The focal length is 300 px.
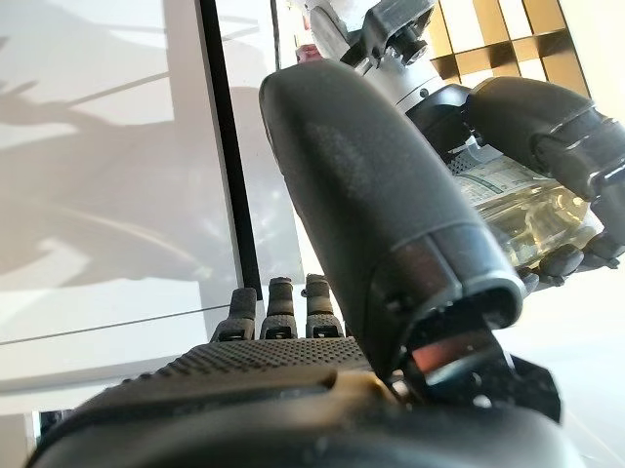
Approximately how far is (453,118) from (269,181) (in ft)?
0.504

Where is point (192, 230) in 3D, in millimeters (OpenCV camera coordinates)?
(-117, 2, 303)

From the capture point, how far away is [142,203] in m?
0.318

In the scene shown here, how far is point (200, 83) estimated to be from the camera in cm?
30.2

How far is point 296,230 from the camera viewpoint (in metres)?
0.265

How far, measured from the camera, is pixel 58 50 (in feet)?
1.092

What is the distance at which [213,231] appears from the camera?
29.8 cm

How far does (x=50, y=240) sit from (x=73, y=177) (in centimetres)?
7.5

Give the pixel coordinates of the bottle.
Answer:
(508, 209)

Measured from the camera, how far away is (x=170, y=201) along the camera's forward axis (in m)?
0.310

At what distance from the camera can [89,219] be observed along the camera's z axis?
32.9cm

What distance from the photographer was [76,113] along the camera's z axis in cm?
33.1

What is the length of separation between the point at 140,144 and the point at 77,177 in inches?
3.30

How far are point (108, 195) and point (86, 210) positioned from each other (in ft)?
0.104

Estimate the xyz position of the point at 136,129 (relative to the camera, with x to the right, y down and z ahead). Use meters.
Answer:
(-0.183, -0.107, 0.320)
